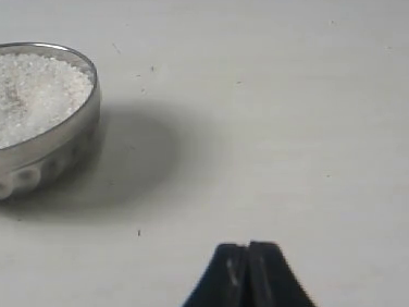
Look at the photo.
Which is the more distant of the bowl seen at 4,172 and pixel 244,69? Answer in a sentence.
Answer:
Looking at the bowl seen at 4,172 and pixel 244,69, the one further back is pixel 244,69.
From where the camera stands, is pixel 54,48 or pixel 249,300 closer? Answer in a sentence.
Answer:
When pixel 54,48 and pixel 249,300 are compared by distance to the camera, the closer is pixel 249,300.
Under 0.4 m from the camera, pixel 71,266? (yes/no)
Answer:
yes
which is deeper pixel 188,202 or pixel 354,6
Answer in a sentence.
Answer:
Ranking pixel 188,202 and pixel 354,6 by depth, the farther comes out as pixel 354,6.
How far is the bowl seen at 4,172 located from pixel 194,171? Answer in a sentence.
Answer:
distance from the bowl seen at 4,172 to pixel 194,171 is roughly 0.126 m
